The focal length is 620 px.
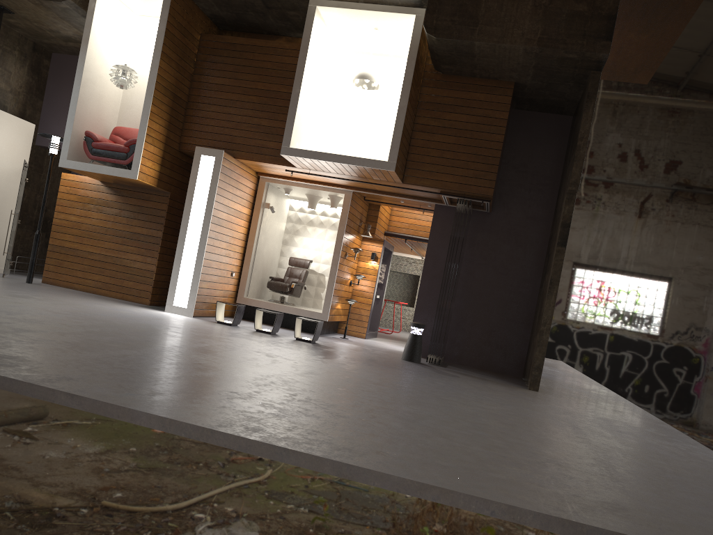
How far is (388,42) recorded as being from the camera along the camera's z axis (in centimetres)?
1136

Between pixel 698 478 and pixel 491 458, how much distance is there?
2082 mm

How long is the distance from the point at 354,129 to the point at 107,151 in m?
4.56

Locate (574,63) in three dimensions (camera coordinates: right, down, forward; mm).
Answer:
(3336, -3595, 9425)

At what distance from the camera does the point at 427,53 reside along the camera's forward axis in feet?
35.9

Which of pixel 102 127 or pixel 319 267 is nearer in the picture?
pixel 102 127

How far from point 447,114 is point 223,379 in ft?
23.4

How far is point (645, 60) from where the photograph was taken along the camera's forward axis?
14174mm

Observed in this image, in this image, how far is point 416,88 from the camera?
34.8 ft

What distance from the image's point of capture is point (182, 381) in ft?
16.9

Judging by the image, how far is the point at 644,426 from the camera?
26.2 feet

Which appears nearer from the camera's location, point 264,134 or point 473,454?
point 473,454

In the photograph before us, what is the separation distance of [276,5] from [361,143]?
284 cm

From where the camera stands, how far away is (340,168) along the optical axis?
35.0 ft

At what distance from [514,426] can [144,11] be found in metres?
10.7

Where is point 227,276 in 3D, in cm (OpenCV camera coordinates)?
(-258, -44, 1233)

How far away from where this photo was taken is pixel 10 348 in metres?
5.14

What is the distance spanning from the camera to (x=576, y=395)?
10436 millimetres

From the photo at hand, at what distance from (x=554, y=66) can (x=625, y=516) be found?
7946mm

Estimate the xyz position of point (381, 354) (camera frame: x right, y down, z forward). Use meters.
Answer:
(0.44, 1.01, 10.97)

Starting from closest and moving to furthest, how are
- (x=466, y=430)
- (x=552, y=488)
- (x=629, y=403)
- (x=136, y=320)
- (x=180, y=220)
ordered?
(x=552, y=488)
(x=466, y=430)
(x=136, y=320)
(x=629, y=403)
(x=180, y=220)

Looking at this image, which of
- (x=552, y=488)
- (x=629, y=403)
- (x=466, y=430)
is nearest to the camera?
(x=552, y=488)

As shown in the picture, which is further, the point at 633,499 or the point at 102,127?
the point at 102,127
